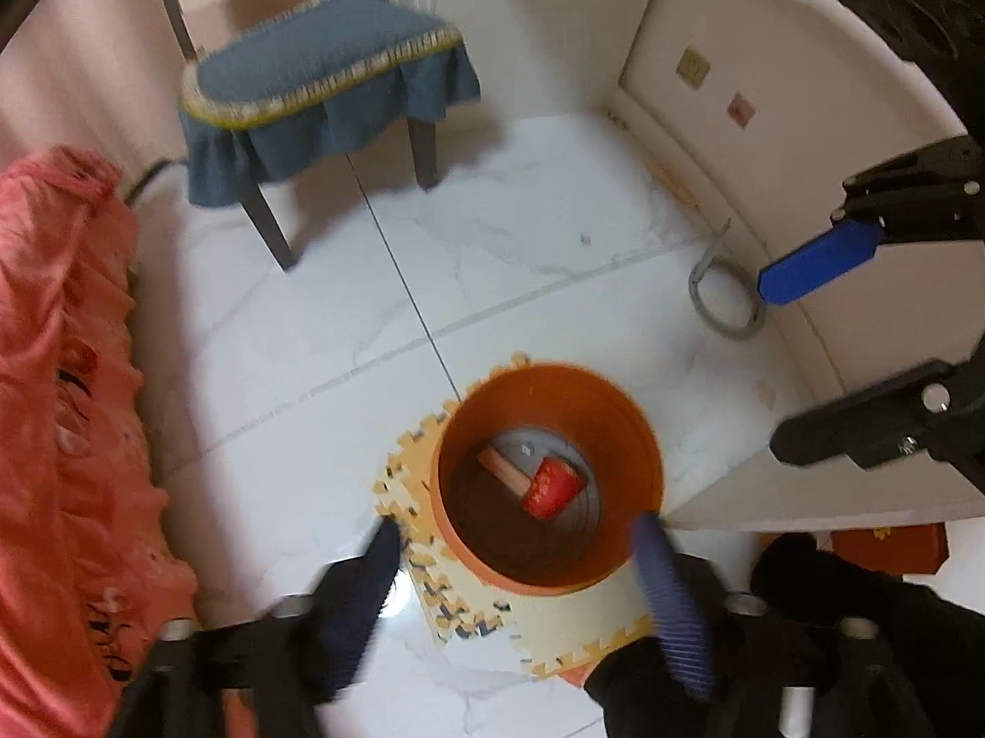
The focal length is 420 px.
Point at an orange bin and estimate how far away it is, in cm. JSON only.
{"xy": [628, 422], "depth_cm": 42.1}
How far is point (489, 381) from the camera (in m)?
0.382
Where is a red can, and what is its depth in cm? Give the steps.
Position in the image: (550, 486)
Edge pixels: (537, 518), (569, 465)
Apparent size = sqrt((569 - 537)^2 + (518 - 465)^2) = 62 px
Actual size: about 8.9 cm
Distance from the camera = focal length * actual size / apparent size = 420 * 8.9 / 62 = 60.3 cm
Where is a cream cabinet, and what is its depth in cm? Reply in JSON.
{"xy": [759, 154], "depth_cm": 65.3}
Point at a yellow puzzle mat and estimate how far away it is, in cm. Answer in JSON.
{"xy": [449, 601], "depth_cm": 62.0}
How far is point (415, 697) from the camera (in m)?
0.600
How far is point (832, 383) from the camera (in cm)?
76.4
